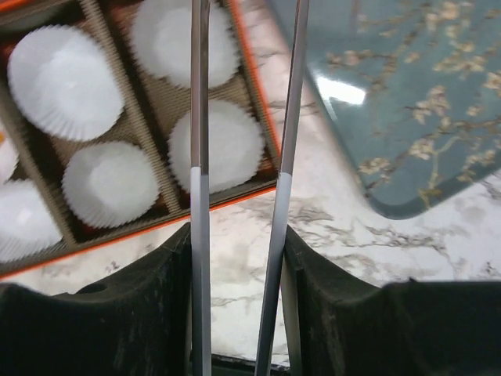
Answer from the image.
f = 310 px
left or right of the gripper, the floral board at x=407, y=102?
right
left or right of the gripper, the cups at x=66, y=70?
left
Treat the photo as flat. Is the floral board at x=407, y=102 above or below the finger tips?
above
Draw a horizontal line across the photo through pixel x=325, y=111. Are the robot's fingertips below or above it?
below
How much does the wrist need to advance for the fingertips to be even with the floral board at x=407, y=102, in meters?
0.182 meters
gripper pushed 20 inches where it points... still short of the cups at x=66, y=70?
no
